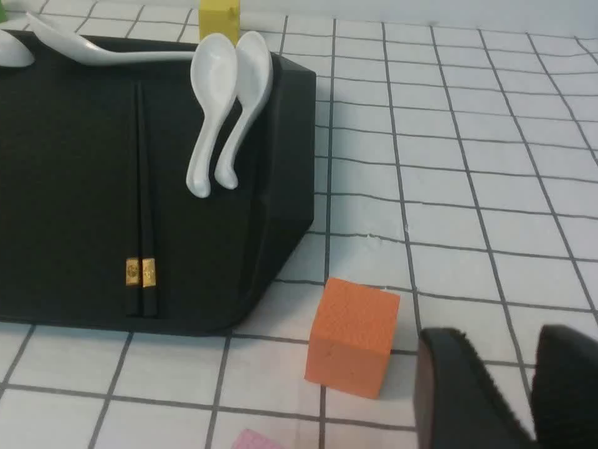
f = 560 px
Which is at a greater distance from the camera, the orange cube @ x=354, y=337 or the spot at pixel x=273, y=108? That's the spot at pixel x=273, y=108.
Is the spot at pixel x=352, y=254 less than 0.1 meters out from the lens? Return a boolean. false
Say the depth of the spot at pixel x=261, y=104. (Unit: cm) Somewhere near 38.7 centimeters.
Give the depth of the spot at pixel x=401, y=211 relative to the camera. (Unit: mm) The depth is 338 millimeters.
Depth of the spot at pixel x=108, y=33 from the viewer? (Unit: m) The camera is 0.483 meters from the spot at pixel x=108, y=33.
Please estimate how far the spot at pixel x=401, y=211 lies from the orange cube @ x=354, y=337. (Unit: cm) Close to 12.7 centimeters.
